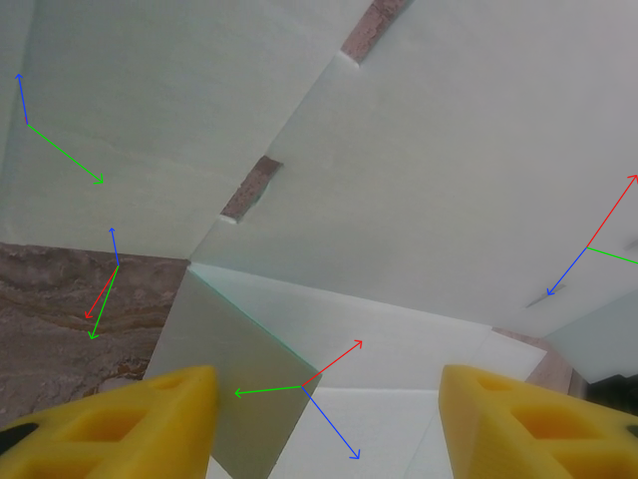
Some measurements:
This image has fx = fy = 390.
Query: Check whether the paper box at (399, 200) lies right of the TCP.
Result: Yes
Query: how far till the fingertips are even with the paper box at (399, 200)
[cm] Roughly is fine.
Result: 3
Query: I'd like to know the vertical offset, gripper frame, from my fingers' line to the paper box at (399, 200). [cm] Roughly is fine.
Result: 4 up
